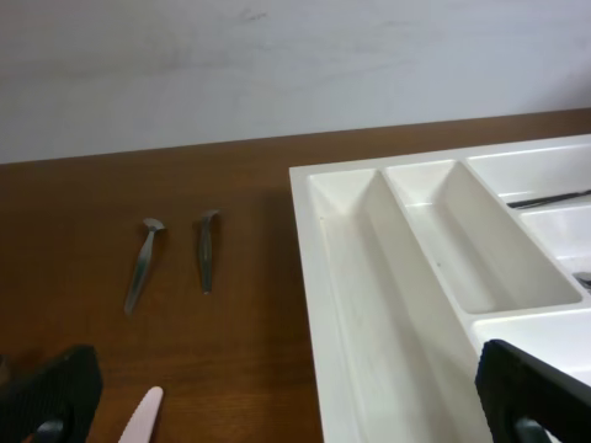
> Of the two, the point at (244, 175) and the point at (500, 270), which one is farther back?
the point at (244, 175)
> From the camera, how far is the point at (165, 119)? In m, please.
0.594 metres
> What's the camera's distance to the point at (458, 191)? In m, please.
0.403 metres
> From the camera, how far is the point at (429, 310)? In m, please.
0.292 metres
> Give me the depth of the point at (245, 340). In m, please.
0.303 metres
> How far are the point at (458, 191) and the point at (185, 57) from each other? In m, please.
0.401 metres
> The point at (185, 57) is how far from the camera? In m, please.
0.550 metres
